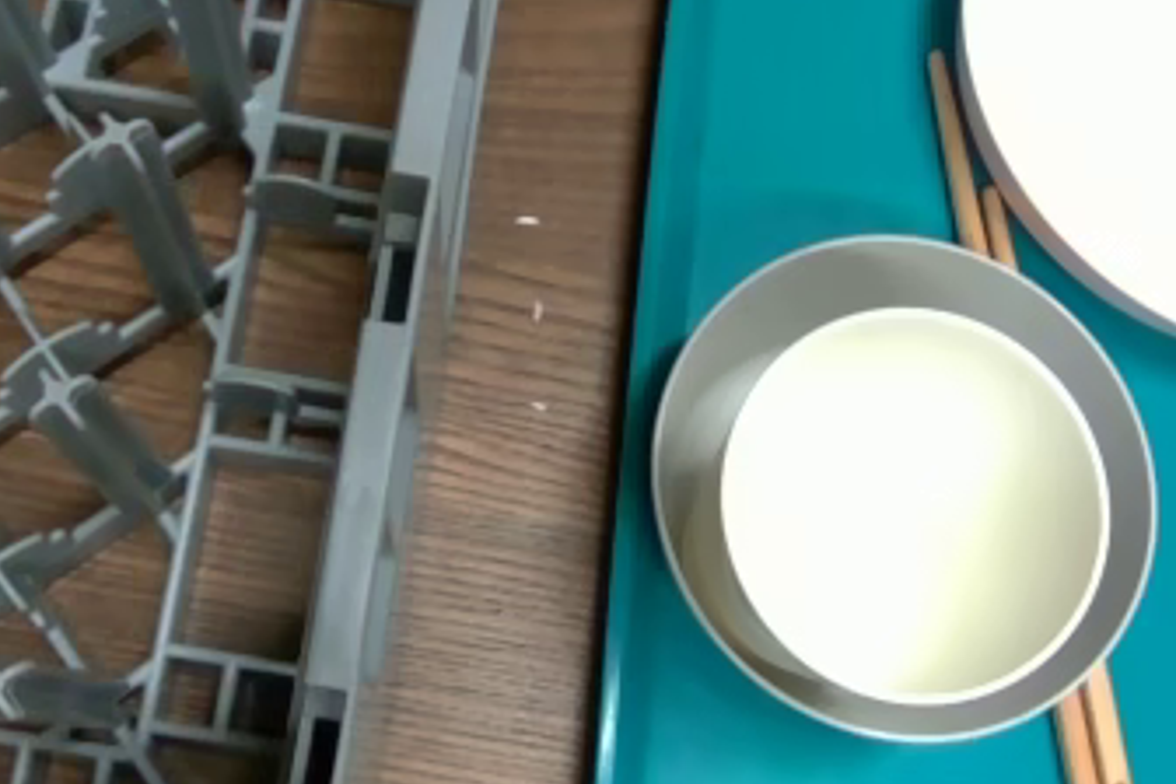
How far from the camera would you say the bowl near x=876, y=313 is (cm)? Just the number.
22.2
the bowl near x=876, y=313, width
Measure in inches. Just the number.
4.7
